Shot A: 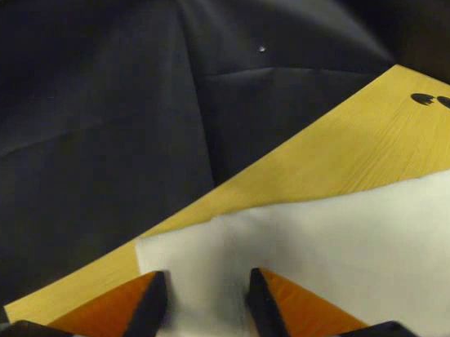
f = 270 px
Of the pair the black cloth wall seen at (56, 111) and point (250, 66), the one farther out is point (250, 66).
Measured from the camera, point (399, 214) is 0.166 meters away.
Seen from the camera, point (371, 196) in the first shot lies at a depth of 0.181 meters.
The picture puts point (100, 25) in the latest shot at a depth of 0.354 meters.
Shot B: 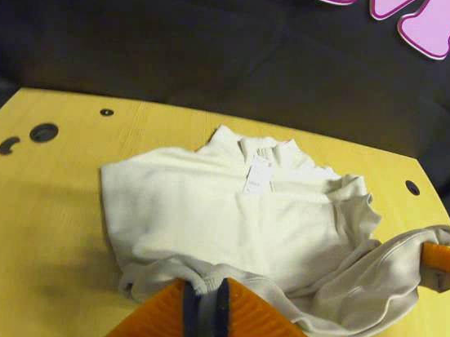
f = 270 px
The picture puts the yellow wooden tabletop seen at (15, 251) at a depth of 0.231 meters.
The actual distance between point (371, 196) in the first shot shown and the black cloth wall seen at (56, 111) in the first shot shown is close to 0.494 meters.
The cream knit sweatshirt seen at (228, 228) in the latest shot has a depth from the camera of 0.340 meters.
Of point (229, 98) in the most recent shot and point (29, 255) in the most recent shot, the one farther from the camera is point (229, 98) in the most recent shot.
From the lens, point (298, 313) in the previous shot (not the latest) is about 0.093 meters away.
